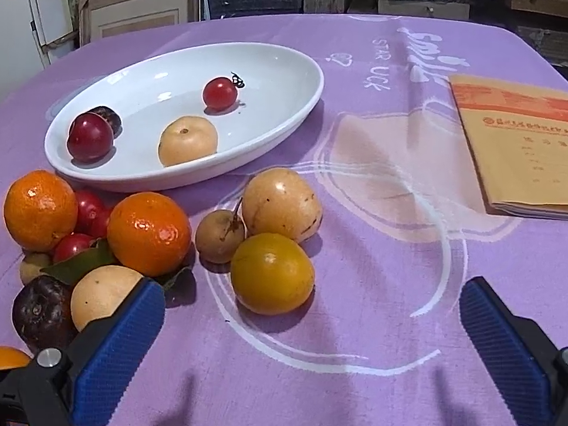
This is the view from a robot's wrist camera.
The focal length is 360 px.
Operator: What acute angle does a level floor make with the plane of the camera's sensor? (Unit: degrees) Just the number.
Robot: 47
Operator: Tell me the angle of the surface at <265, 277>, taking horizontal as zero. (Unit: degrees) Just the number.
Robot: 39
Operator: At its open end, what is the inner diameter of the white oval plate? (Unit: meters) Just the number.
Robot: 0.25
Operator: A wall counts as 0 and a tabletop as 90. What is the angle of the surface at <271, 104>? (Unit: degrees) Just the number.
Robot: 86
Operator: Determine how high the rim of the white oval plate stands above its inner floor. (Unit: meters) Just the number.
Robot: 0.03
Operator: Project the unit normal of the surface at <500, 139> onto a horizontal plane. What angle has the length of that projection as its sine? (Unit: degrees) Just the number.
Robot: 3
